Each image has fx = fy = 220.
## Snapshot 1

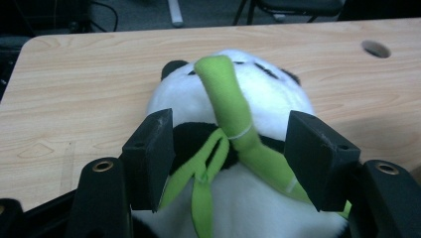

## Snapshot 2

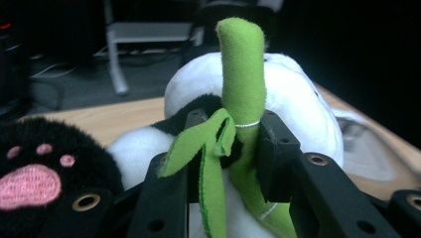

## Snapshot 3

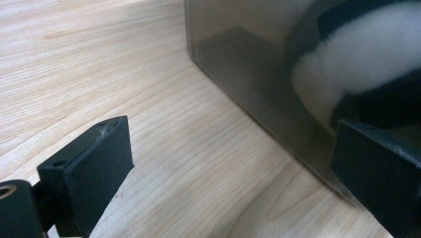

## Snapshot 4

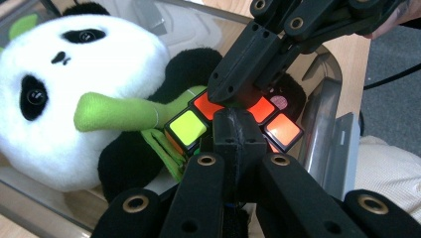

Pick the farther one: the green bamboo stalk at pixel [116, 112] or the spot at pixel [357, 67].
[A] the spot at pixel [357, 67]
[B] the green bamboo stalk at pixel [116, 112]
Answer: A
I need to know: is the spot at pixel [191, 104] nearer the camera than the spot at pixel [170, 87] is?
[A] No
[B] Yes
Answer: B
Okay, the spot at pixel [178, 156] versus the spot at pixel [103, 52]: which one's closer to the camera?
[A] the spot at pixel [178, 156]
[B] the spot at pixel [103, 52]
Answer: A
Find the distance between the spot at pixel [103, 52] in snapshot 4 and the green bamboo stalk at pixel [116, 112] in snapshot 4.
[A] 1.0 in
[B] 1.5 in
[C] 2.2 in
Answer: C
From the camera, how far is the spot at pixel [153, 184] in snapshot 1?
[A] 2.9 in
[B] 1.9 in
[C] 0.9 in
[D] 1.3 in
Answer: A
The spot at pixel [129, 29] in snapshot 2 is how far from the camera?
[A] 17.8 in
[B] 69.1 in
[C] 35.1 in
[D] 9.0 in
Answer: B
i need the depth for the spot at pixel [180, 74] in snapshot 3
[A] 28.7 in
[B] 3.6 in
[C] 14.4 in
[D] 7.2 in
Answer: D
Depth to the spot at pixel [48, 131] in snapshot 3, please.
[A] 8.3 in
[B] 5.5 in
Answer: B
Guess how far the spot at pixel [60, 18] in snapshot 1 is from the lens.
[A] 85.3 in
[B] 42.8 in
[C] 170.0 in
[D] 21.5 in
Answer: B
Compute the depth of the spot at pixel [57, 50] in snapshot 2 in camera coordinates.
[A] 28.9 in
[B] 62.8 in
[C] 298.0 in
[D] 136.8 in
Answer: B
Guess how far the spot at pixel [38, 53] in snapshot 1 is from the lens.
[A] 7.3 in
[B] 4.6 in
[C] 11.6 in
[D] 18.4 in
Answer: C
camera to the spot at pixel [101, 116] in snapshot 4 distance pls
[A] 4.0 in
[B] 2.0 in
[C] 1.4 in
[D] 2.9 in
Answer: A
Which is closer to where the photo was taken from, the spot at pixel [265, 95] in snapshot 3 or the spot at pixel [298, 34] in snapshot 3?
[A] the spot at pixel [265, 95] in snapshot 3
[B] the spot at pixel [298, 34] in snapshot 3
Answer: B
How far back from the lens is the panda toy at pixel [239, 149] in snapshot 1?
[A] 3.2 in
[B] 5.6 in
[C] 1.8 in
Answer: B
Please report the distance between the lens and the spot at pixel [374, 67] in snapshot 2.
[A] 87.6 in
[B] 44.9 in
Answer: B
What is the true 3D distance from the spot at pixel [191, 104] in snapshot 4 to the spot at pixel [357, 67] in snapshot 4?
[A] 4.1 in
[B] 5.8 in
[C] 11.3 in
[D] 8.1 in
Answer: C
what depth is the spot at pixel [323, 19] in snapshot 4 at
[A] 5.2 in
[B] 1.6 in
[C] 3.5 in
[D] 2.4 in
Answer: C
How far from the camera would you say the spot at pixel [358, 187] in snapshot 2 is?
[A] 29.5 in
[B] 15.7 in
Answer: B
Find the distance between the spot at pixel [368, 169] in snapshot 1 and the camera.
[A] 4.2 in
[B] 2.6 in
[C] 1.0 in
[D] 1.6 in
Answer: B
